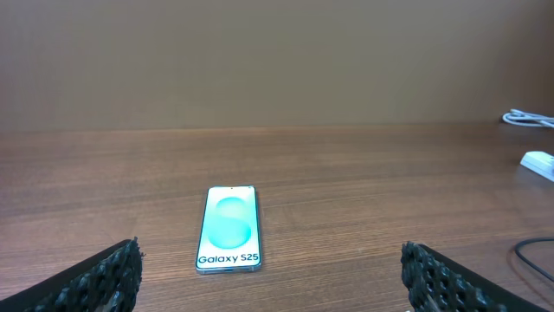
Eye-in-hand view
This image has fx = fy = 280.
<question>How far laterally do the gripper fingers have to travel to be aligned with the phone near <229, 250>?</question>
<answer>left: 52 millimetres</answer>
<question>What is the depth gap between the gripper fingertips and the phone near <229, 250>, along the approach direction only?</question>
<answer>161 millimetres</answer>
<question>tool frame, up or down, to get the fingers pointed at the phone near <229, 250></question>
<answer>down</answer>
